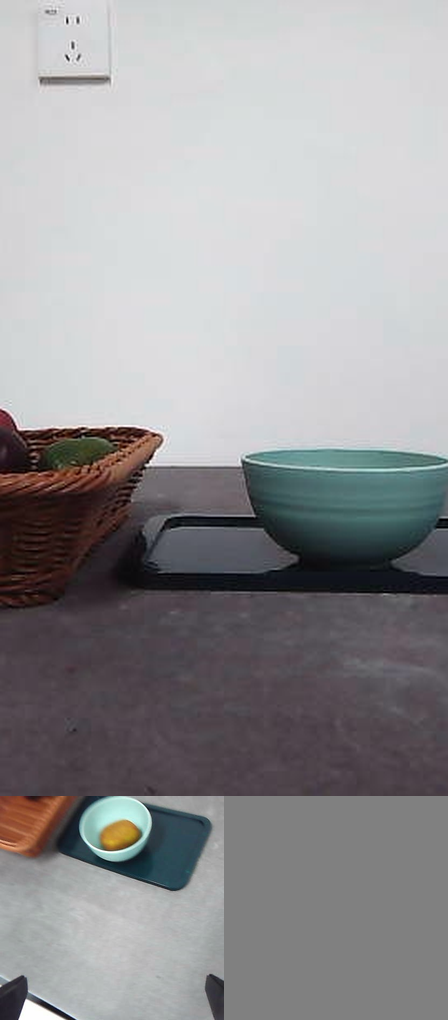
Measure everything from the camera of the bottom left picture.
Prompt: How far does the golden fruit at (120,835) sit from the gripper fingertips? Measure in centimeters.
Response: 33.8 cm

